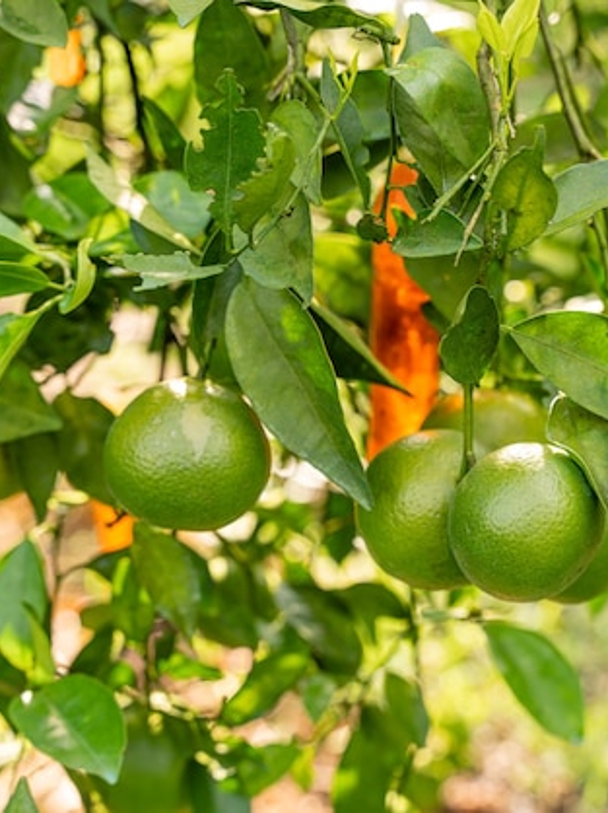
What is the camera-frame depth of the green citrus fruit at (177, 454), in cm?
57.0
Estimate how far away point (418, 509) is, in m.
0.582
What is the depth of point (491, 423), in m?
0.649
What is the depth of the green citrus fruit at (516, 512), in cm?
54.2
